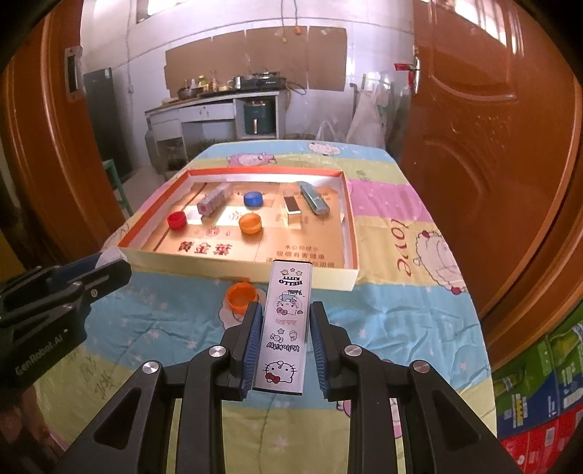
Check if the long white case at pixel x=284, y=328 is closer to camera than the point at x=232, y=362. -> no
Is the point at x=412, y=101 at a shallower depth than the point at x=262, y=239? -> no
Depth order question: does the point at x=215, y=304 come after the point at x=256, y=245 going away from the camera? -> no
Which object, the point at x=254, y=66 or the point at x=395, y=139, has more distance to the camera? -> point at x=254, y=66
